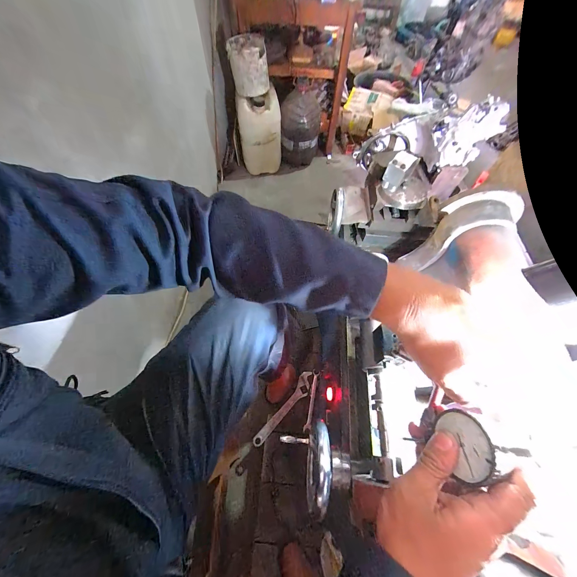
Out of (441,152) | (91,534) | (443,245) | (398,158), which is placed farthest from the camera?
(441,152)

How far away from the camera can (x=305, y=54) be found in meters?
1.452

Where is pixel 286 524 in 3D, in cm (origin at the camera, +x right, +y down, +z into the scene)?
(-0.8, 67.2, 70.8)

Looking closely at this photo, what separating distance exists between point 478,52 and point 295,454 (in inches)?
100.17

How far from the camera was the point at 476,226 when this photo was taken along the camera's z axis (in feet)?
1.401

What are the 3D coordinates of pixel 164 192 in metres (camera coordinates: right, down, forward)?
(-0.114, -0.088, 0.226)

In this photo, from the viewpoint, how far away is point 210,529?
0.659m

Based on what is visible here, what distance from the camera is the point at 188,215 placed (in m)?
0.232

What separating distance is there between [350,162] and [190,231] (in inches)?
69.81

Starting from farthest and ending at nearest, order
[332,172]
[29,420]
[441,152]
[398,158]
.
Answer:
[332,172]
[441,152]
[398,158]
[29,420]

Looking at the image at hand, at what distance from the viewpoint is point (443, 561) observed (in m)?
0.180

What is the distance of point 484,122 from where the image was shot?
1.303 metres

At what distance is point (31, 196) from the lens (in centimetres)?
17.4

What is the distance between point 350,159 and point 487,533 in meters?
1.893

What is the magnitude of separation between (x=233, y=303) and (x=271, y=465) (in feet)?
2.209

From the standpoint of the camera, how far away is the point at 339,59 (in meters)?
1.406

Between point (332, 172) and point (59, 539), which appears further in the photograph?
point (332, 172)

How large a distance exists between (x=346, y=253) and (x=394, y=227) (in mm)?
480

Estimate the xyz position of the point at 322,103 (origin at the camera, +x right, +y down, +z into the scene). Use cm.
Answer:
(22.3, -123.1, 164.8)

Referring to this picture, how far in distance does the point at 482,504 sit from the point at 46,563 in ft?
1.033

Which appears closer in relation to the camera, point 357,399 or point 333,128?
point 357,399

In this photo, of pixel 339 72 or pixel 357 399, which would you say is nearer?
pixel 357 399

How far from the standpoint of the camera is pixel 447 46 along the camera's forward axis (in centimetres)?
175.1
